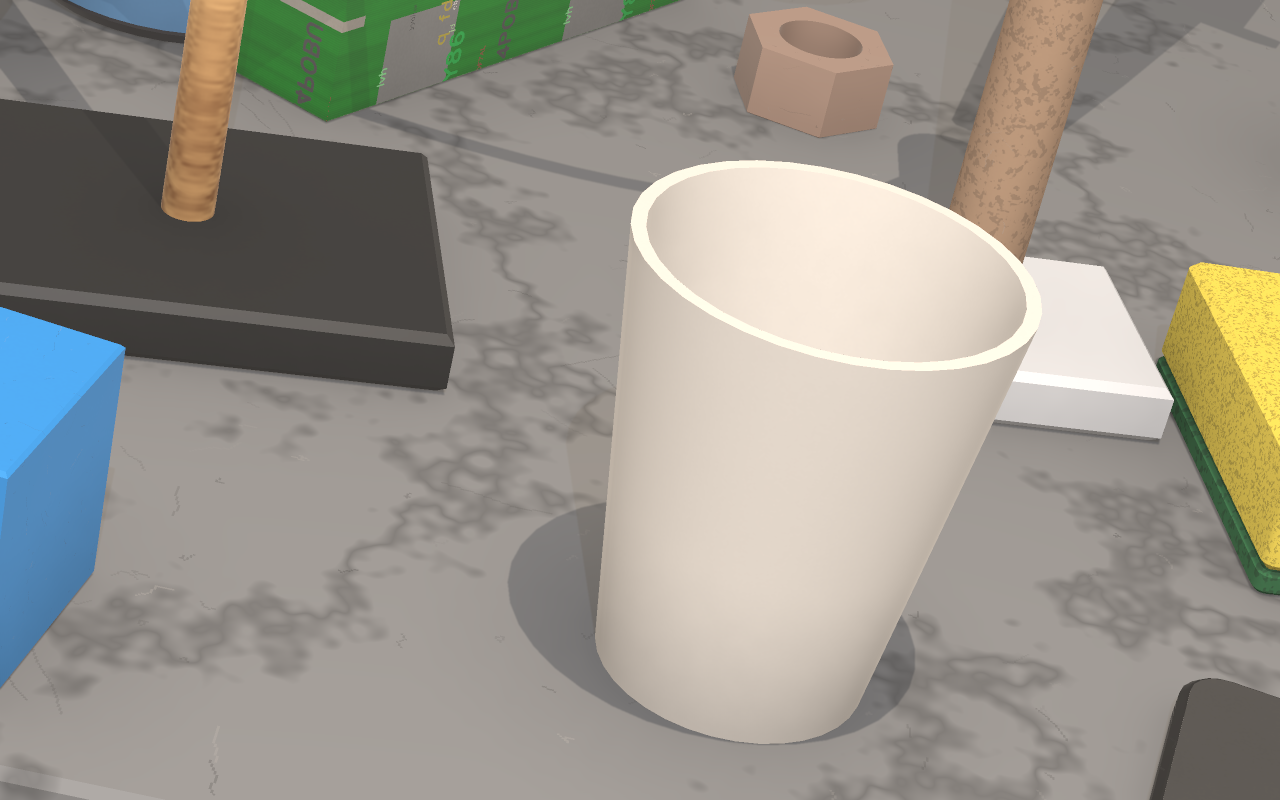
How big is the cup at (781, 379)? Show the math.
Real size ~ 11.4 cm
Endpoints: (631, 696), (876, 181)
Apparent size = sqrt((876 - 631)**2 + (696 - 181)**2) = 570 px
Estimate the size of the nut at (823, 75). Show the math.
Real size ~ 4.3 cm
Endpoints: (740, 52), (885, 92)
Apparent size = sqrt((885 - 740)**2 + (92 - 52)**2) = 150 px
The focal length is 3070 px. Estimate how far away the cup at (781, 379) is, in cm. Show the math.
Distance from the camera = focal length * real size / apparent size = 3070 * 11.4 / 570 = 61.4 cm
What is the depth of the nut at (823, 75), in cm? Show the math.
Distance from the camera = focal length * real size / apparent size = 3070 * 4.3 / 150 = 88.0 cm
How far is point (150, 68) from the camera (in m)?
0.81
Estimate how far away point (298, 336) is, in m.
0.68
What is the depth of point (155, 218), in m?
0.71
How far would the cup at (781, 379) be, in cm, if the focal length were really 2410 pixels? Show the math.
Distance from the camera = focal length * real size / apparent size = 2410 * 11.4 / 570 = 48.2 cm
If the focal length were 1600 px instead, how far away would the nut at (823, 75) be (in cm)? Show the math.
Distance from the camera = focal length * real size / apparent size = 1600 * 4.3 / 150 = 45.9 cm
